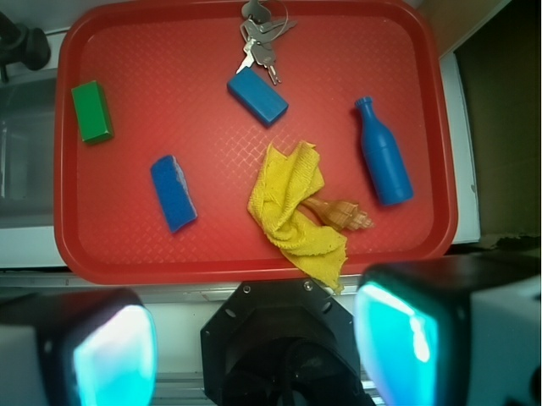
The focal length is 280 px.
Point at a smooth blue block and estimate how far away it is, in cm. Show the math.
Pixel: (257, 96)
Edge pixels: (235, 75), (279, 117)
Size in the image = √((279 - 235)² + (117 - 75)²) = 61 px
Real size ≈ 6.4 cm
Depth = focal length × real size / size in the image = 280 × 6.4 / 61 = 29.4 cm
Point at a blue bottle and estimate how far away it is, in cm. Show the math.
Pixel: (383, 155)
Edge pixels: (362, 97), (398, 203)
Size in the image = √((398 - 362)² + (203 - 97)²) = 112 px
Real size ≈ 11.1 cm
Depth = focal length × real size / size in the image = 280 × 11.1 / 112 = 27.8 cm
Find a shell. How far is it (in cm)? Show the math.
Pixel: (343, 214)
Edge pixels: (334, 229), (339, 200)
Size in the image = √((339 - 334)² + (229 - 200)²) = 29 px
Real size ≈ 2.8 cm
Depth = focal length × real size / size in the image = 280 × 2.8 / 29 = 27.0 cm
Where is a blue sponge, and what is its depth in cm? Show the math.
Pixel: (174, 192)
Edge pixels: (161, 158), (184, 226)
Size in the image = √((184 - 161)² + (226 - 158)²) = 72 px
Real size ≈ 7.3 cm
Depth = focal length × real size / size in the image = 280 × 7.3 / 72 = 28.4 cm
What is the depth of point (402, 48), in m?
0.304
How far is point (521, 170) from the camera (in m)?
0.252
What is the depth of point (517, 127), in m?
0.252
